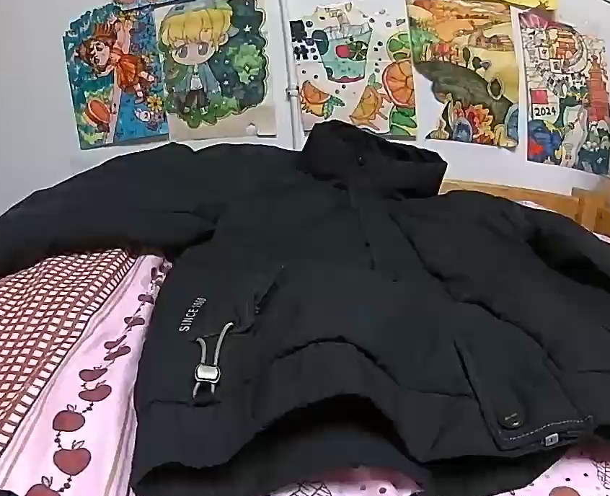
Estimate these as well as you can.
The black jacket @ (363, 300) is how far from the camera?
about 24 centimeters
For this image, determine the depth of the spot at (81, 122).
about 104 centimeters
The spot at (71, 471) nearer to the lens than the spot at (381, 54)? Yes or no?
yes
